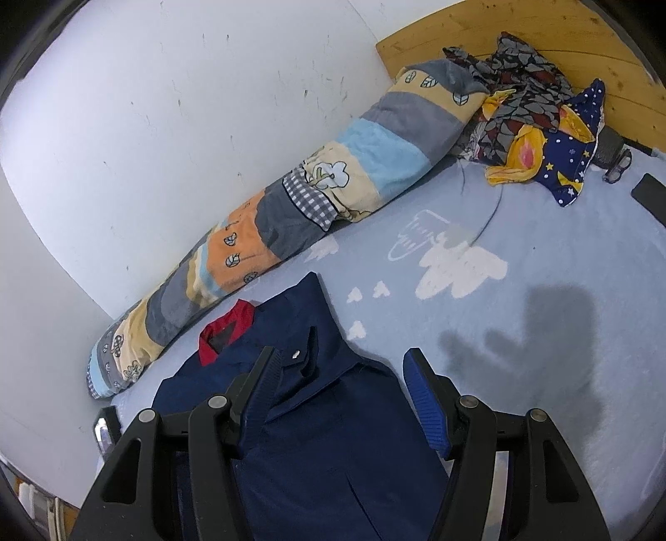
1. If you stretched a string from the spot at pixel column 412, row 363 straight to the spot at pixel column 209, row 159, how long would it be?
110 cm
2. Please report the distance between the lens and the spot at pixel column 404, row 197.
52 cm
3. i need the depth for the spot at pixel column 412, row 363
10 cm
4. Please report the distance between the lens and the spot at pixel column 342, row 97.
90 cm
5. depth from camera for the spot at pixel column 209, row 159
87 cm
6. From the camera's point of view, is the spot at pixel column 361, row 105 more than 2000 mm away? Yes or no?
no
